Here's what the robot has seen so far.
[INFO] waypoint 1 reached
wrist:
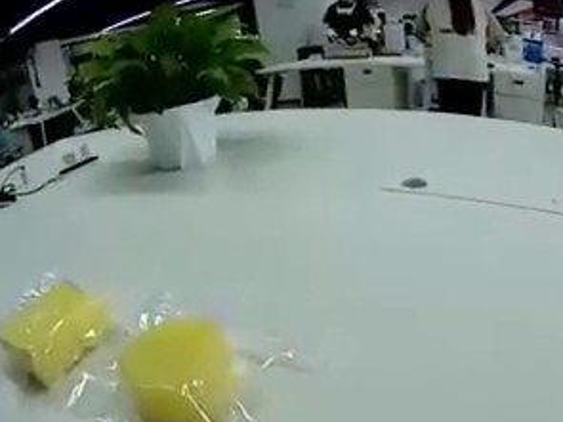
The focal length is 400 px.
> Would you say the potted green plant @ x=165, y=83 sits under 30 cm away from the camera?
No.
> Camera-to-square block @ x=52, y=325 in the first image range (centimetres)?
Close to 29.3 cm.
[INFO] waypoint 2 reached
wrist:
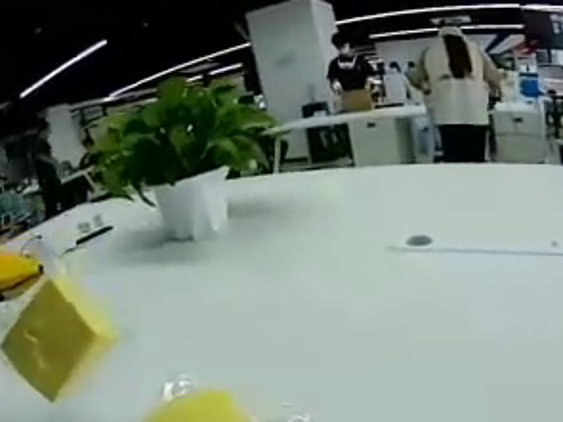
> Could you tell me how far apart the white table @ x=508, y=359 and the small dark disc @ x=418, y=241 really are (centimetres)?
The distance is about 29.2 cm.
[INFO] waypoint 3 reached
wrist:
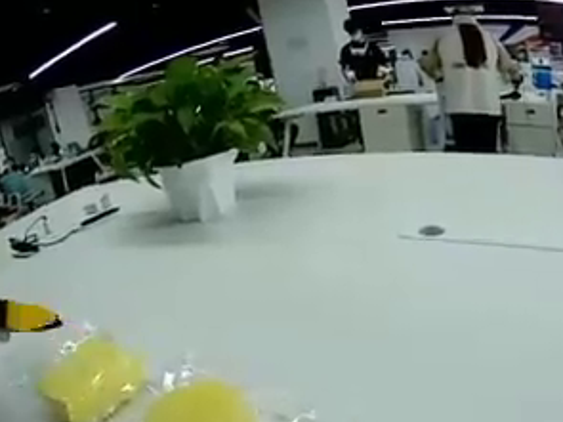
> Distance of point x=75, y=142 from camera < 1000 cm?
Yes.
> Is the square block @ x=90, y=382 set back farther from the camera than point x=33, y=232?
No.
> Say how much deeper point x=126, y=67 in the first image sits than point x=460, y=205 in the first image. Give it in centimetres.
Around 16.6 cm, I think.
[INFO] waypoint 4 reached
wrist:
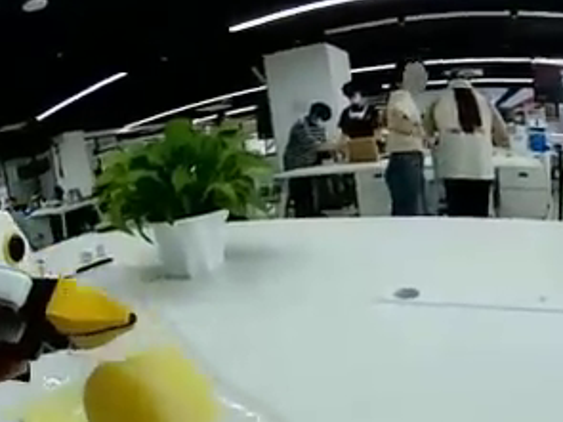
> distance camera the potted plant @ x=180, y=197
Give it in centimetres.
76.4 cm from the camera.
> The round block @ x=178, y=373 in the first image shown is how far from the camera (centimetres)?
The round block @ x=178, y=373 in the first image shown sits about 23.1 cm away.
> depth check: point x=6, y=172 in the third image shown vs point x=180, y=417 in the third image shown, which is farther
My answer is point x=6, y=172 in the third image shown.
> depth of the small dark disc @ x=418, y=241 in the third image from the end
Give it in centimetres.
About 58.0 cm.
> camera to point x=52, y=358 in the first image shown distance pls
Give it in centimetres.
Depth: 27.9 cm.
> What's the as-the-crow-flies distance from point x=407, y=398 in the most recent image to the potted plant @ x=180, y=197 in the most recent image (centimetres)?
It comes to 56.9 cm.
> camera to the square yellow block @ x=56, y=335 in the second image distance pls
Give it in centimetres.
About 25.7 cm from the camera.
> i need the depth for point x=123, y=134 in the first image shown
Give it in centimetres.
Depth: 133.8 cm.
